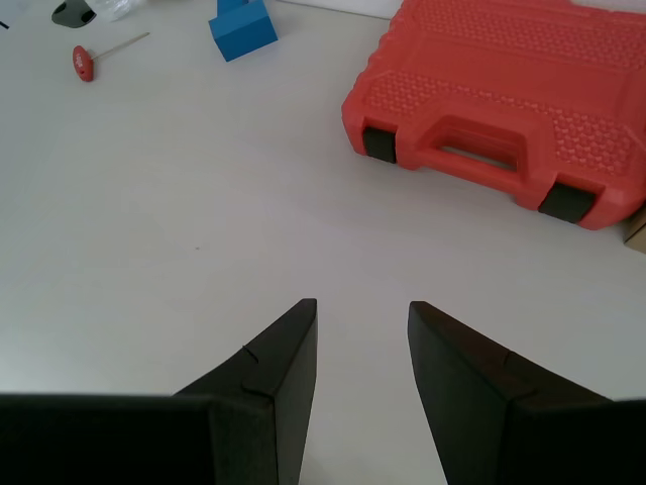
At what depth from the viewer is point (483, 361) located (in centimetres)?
7.0

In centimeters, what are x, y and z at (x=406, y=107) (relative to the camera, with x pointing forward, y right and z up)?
(36.4, 7.2, 12.8)

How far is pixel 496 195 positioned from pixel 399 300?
0.142 m

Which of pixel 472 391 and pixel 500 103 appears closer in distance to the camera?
pixel 472 391

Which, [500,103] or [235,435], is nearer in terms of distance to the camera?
[235,435]

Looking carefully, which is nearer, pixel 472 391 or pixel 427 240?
pixel 472 391

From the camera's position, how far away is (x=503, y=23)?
1.228 ft

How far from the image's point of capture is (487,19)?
0.380m

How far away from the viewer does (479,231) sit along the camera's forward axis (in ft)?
1.222

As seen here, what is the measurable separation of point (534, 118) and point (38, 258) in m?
0.547

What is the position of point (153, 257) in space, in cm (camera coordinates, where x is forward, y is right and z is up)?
(42.7, -19.3, -1.4)

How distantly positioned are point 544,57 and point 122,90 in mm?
521

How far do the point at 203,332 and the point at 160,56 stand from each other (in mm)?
410

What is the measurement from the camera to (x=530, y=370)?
0.218 ft

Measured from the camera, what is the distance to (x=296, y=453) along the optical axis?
75 millimetres

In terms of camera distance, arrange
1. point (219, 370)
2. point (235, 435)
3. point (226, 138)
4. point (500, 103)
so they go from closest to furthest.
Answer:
point (235, 435), point (219, 370), point (500, 103), point (226, 138)

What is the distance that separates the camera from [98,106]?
0.537 meters

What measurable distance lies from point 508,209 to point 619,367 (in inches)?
6.26

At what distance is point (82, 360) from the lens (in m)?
0.398

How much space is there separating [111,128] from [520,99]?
491 mm

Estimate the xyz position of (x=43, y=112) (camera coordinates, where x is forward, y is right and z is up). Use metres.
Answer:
(0.554, -0.410, 0.189)

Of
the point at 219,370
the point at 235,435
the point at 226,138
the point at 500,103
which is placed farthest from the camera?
the point at 226,138

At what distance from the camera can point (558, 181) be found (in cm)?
32.0
